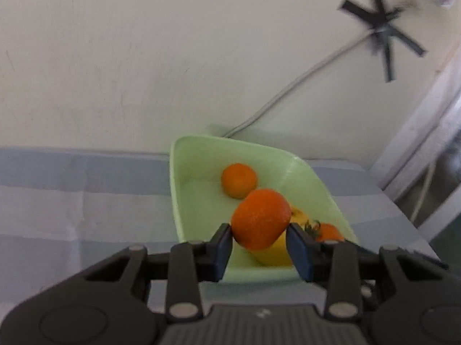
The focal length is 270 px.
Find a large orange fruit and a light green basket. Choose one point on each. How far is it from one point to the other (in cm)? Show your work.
Large orange fruit: at (239, 178), depth ≈ 29.3 cm
Light green basket: at (199, 159), depth ≈ 29.7 cm
Offset across the image ≈ 5.1 cm
Depth offset = 29.7 − 29.3 = 0.4 cm
Total distance = √(offset across the image² + depth offset²) = √(5.1² + 0.4²) = 5.1 cm
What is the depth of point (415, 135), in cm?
51.3
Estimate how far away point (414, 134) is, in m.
0.514
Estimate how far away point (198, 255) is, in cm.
9.9
